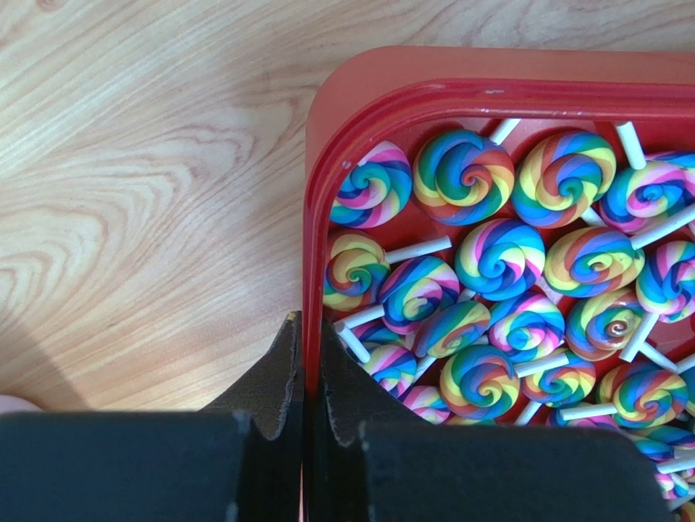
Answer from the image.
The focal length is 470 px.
I want to know how far the candies at (534, 270) is from the camera. No need to be exact. Write numbers in words.
One hundred fifty-three millimetres
For the spot at pixel (659, 368) and the spot at pixel (191, 333), which is farther from the camera?
The spot at pixel (191, 333)
Compared with the spot at pixel (363, 170), is the spot at pixel (683, 245) farther from the camera? Return a boolean.
True
Is the spot at pixel (227, 51) more than 240 millimetres from where the picture was taken? Return a boolean.
False
The spot at pixel (171, 262) is how far from the camera? No need to be exact. Write numbers in words.
One hundred ninety-two millimetres
what is distance of the spot at pixel (168, 349) to the camera
No need to be exact. Write numbers in words.
Two hundred ten millimetres
